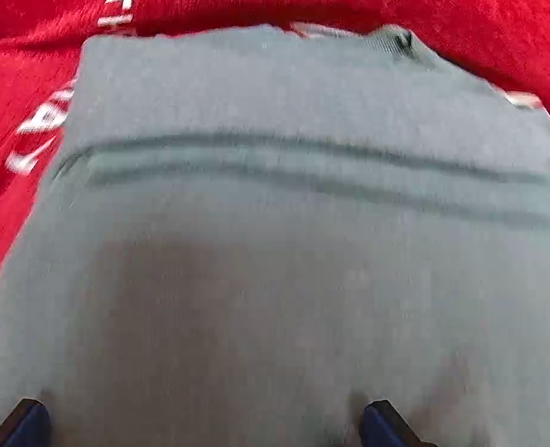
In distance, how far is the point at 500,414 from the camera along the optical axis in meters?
0.12

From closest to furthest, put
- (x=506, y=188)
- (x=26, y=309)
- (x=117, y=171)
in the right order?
(x=26, y=309) → (x=117, y=171) → (x=506, y=188)

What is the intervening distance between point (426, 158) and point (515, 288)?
0.255ft

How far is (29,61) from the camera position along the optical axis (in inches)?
11.03

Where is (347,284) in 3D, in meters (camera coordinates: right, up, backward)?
(0.030, -0.024, -0.147)

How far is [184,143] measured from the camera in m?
0.16

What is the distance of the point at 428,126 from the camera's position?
20.2cm

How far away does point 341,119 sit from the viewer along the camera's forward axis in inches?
7.37

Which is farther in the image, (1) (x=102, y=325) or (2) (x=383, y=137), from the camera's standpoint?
(2) (x=383, y=137)

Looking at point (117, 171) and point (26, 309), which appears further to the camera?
point (117, 171)

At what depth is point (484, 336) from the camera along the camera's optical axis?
149 millimetres

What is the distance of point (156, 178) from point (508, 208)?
18.0 centimetres

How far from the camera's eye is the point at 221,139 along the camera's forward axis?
16.3 cm

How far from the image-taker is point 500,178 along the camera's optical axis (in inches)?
7.45

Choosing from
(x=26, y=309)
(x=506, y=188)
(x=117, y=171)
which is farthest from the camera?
(x=506, y=188)

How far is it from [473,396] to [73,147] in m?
0.21

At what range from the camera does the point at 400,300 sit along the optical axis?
0.15 meters

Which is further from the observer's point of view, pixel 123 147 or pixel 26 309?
pixel 123 147

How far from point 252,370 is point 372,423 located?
0.148 ft

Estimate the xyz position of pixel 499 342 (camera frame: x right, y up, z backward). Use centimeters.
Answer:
(11.0, -4.9, -14.8)

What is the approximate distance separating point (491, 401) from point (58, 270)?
0.605ft

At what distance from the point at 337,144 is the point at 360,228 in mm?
46

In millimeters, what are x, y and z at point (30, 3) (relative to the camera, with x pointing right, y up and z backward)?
(-223, 240, -270)
